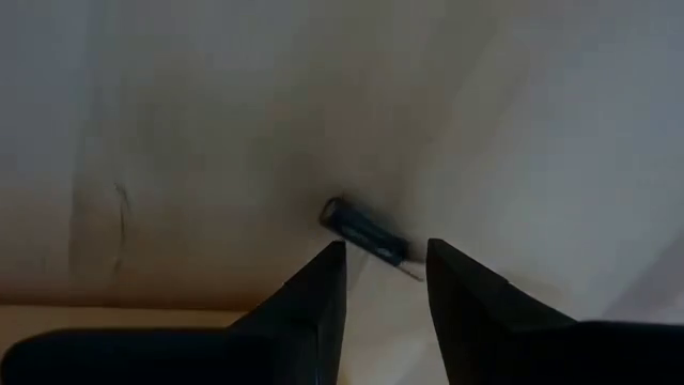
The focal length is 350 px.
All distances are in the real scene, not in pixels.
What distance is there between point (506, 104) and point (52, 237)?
14.2 centimetres

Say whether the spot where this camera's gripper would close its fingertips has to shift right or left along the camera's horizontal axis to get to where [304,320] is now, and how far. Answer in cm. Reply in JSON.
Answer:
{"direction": "left", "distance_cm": 1.8}

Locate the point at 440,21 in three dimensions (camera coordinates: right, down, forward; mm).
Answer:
(24, -44, 88)

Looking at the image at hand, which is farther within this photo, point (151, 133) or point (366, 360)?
point (366, 360)

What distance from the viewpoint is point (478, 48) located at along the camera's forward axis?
9.2cm

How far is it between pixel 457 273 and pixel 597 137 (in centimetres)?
7.2

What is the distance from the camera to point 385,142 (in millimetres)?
102

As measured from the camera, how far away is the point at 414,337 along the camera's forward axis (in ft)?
0.482

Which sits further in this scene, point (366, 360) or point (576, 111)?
point (366, 360)

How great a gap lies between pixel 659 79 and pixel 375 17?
0.087m

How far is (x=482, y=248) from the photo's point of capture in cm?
12.7

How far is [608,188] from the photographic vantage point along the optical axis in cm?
11.9

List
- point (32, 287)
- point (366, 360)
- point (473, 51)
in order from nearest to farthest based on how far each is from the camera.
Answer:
point (473, 51) < point (32, 287) < point (366, 360)

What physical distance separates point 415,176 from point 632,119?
7.0 centimetres

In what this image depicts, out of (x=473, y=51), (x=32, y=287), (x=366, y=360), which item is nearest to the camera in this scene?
(x=473, y=51)

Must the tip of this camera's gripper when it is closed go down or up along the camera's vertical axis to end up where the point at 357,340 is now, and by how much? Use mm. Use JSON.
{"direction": "down", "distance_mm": 42}

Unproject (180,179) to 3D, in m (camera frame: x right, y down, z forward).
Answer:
(-0.048, -0.005, 0.101)

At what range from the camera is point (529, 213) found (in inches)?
4.76

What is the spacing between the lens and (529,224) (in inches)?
4.86

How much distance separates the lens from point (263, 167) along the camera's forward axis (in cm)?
10.2

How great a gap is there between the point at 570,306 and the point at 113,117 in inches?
7.12

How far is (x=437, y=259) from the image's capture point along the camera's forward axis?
3.51 inches

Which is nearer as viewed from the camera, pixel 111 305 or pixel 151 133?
pixel 151 133

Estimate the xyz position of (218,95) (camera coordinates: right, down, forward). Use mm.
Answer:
(-33, -26, 91)

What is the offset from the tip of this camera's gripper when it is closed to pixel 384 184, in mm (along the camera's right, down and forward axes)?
(2, -22, 0)

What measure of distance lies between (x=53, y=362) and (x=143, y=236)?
79 millimetres

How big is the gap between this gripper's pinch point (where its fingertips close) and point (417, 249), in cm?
2.1
